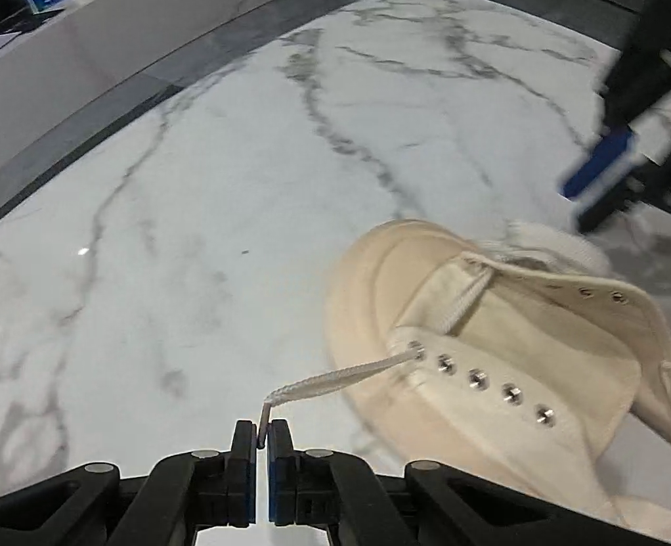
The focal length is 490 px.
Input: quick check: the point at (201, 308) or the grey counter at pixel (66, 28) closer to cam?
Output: The point at (201, 308)
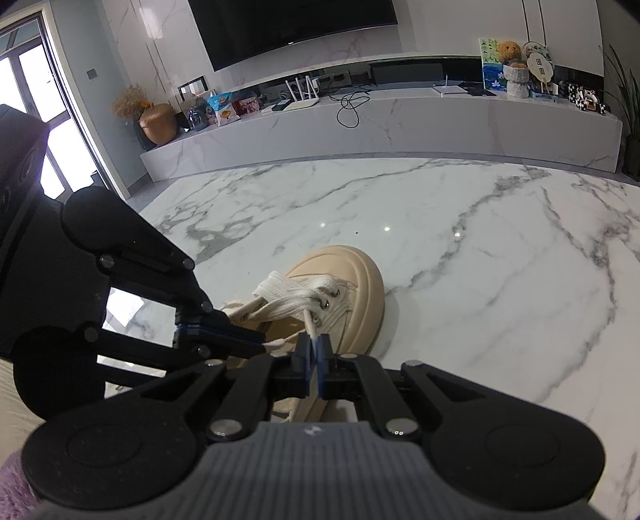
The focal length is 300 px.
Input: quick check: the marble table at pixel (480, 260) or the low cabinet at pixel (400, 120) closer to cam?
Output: The marble table
